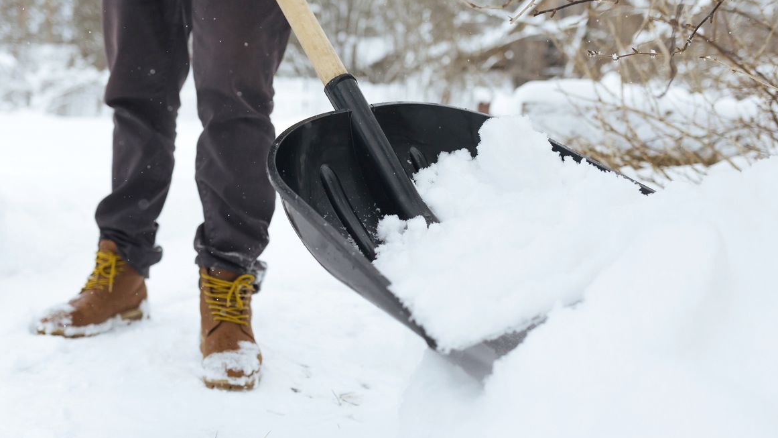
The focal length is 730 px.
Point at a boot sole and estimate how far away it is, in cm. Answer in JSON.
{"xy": [97, 326], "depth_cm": 179.8}
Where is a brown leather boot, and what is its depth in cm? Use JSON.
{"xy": [228, 331], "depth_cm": 167.6}
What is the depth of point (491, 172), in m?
1.38
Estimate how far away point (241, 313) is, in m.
1.72
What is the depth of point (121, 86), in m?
1.79
